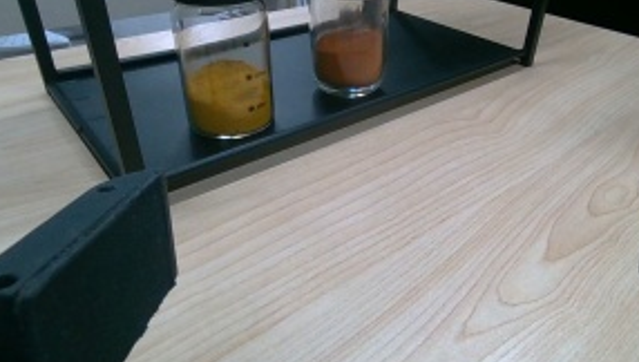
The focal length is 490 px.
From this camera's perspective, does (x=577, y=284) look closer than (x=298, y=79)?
Yes

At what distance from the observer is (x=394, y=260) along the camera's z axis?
0.844ft

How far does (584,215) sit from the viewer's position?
0.944 feet

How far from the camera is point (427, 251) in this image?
10.34 inches

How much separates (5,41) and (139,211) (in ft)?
5.400

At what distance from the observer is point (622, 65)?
50.8cm

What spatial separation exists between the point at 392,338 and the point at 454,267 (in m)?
0.058

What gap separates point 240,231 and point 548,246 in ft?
0.566

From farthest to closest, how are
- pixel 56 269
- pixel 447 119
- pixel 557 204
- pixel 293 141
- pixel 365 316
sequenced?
1. pixel 447 119
2. pixel 293 141
3. pixel 557 204
4. pixel 365 316
5. pixel 56 269

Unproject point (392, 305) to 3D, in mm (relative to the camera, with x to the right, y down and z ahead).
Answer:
(35, 59, 232)

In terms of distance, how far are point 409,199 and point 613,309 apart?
124 millimetres

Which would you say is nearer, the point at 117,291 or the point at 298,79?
the point at 117,291

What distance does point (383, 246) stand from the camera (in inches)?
10.48

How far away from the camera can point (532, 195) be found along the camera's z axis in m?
0.306

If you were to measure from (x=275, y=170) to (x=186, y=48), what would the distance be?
3.81 inches

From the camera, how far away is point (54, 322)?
0.207 ft

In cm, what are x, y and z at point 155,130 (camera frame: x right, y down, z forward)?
(-12.0, -3.7, 36.6)

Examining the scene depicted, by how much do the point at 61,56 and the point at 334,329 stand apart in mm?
436

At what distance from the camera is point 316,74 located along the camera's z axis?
1.375 ft

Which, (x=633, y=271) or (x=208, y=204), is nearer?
(x=633, y=271)

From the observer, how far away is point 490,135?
0.372 meters

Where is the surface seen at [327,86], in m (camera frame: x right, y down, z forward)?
(0.007, -0.081, 0.412)

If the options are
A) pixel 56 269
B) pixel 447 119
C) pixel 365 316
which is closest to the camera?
pixel 56 269
